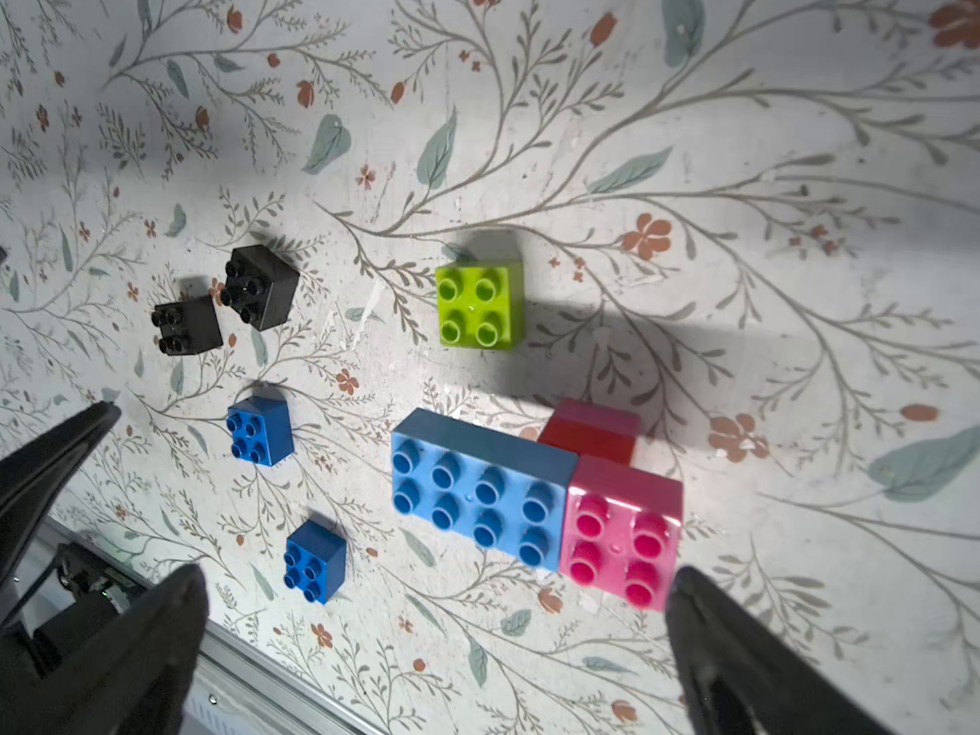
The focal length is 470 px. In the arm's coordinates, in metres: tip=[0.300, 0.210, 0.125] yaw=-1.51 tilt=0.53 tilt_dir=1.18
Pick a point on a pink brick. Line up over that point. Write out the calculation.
Pink brick: pixel (624, 504)
Spot straight below the gripper: (563, 411)
Error right in the picture: about 0.028 m
Error up in the picture: about -0.008 m
Picture right, in the arm's axes = (cos(yaw), sin(yaw)) = (cos(-1.51), sin(-1.51)) = (0.061, -0.998)
Picture up, in the arm's axes = (-sin(yaw), cos(yaw)) = (0.998, 0.061)
Move = error right * picture right + error up * picture up = 0.028 * (0.061, -0.998) + (-0.008) * (0.998, 0.061) = (-0.006, -0.028) m
New position = tip + move = (0.300, 0.210) + (-0.006, -0.028) = (0.294, 0.182) m
Length of the move = sqrt((-0.006)^2 + (-0.028)^2) = 0.029 m
Already lined up (within 0.02 m)? 0.029 >= 0.02, so no
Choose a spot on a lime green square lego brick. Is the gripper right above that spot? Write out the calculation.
Lime green square lego brick: pixel (482, 288)
Spot straight below the gripper: (563, 411)
Error right in the picture: about -0.035 m
Error up in the picture: about 0.041 m
Picture right, in the arm's axes = (cos(yaw), sin(yaw)) = (cos(-1.51), sin(-1.51)) = (0.061, -0.998)
Picture up, in the arm's axes = (-sin(yaw), cos(yaw)) = (0.998, 0.061)
Move = error right * picture right + error up * picture up = -0.035 * (0.061, -0.998) + 0.041 * (0.998, 0.061) = (0.039, 0.037) m
New position = tip + move = (0.300, 0.210) + (0.039, 0.037) = (0.339, 0.247) m
Length of the move = sqrt(0.039^2 + 0.037^2) = 0.054 m
Lined up (within 0.02 m)? 0.054 >= 0.02, so no
